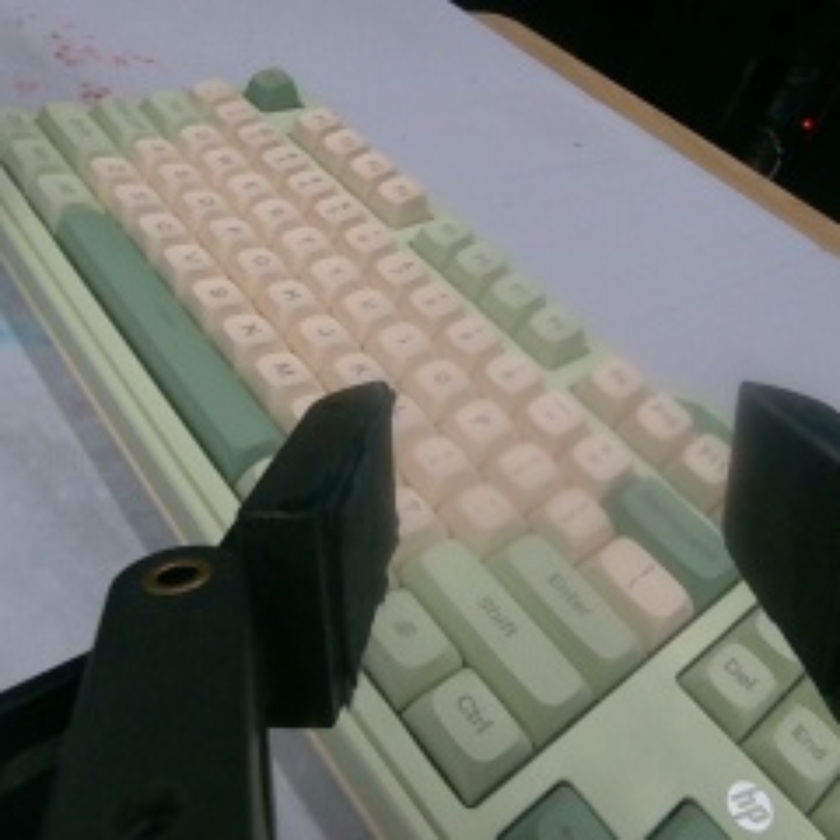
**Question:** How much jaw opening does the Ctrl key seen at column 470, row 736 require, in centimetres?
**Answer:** That'd be about 1.6 centimetres.

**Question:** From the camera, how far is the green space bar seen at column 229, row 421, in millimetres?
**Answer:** The depth is 193 millimetres.

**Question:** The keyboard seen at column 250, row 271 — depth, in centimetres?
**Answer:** About 23.7 centimetres from the camera.

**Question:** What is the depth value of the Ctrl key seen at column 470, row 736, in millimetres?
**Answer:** It's 150 millimetres away.

